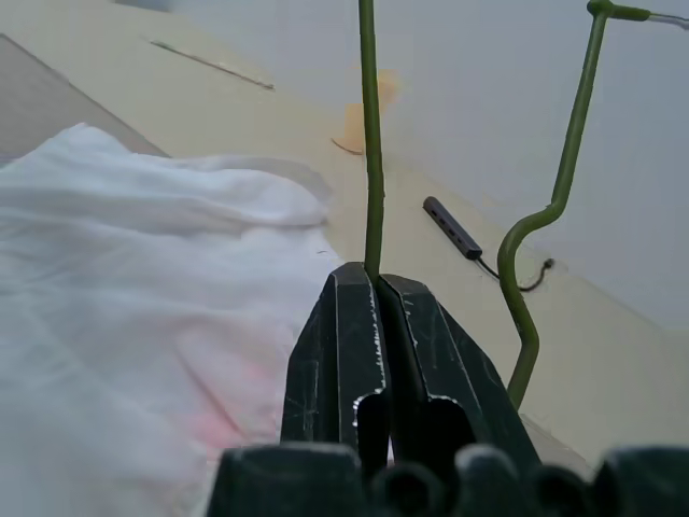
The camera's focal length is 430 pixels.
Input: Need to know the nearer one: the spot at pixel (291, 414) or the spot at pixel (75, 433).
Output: the spot at pixel (291, 414)
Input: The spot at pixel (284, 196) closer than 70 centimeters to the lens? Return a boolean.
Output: true
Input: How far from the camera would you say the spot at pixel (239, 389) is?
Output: 24.1 centimeters
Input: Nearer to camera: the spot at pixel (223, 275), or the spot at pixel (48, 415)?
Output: the spot at pixel (48, 415)
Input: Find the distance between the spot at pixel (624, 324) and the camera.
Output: 61.1 centimeters
